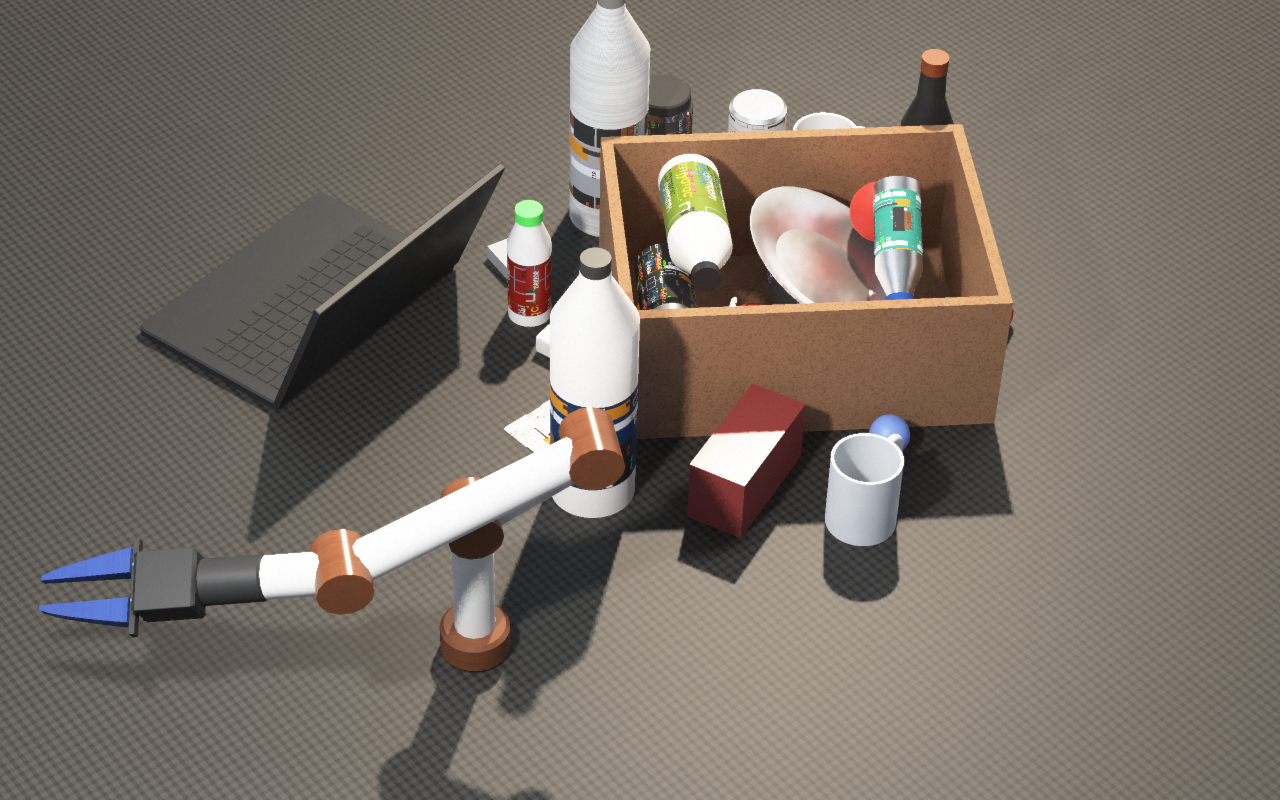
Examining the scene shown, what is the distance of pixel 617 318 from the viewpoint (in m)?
2.58

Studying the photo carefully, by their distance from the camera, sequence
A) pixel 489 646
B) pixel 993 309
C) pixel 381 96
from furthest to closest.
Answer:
pixel 381 96 → pixel 993 309 → pixel 489 646

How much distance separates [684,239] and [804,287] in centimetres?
15.1

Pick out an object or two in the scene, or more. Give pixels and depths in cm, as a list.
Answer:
- bottle (596,373): 260.0 cm
- plate (814,247): 290.2 cm

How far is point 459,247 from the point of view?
296.5 cm

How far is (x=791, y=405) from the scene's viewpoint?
2.76 m

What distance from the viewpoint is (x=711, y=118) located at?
10.600ft

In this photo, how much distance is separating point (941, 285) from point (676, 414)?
393mm

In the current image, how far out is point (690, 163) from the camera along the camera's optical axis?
2.88 metres

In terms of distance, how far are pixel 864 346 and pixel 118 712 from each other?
32.94 inches

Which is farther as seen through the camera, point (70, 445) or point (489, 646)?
point (70, 445)

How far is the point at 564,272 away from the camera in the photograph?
118.77 inches

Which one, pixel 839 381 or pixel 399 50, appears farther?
pixel 399 50

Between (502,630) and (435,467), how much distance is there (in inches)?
10.66

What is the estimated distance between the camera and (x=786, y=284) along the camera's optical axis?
9.236 ft

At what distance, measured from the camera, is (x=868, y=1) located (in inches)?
134.52

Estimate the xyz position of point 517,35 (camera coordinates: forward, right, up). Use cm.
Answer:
(334.6, -15.3, 45.6)

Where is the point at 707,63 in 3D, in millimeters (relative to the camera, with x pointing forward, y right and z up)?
(3312, 84, 416)
